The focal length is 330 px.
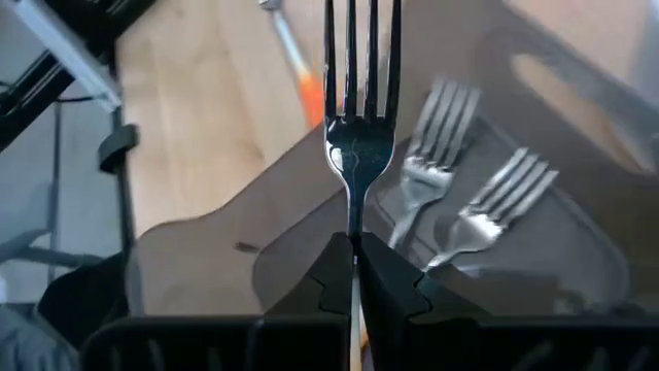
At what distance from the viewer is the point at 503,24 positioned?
0.195m

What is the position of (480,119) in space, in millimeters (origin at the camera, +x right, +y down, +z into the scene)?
(85, -38, 185)

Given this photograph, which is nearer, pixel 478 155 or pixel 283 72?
pixel 478 155

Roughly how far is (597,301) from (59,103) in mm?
635

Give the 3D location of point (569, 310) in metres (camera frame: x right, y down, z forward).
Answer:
(0.107, 0.054, 0.147)

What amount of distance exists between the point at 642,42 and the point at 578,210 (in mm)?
89

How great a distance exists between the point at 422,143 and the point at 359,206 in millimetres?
103

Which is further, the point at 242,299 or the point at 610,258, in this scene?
the point at 242,299

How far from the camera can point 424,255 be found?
0.586ft

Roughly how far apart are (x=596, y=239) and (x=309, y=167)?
162mm

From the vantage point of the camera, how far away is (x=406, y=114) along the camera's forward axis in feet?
0.685

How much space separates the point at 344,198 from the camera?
21.3 centimetres

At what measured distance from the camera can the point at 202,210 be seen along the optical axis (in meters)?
0.271

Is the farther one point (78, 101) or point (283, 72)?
point (78, 101)

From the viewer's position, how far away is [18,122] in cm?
46.6

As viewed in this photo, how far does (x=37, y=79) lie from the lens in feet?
1.462

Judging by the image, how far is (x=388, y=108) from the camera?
0.107 m

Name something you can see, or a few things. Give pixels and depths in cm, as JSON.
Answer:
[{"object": "fork", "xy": [358, 149], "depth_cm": 10.7}]
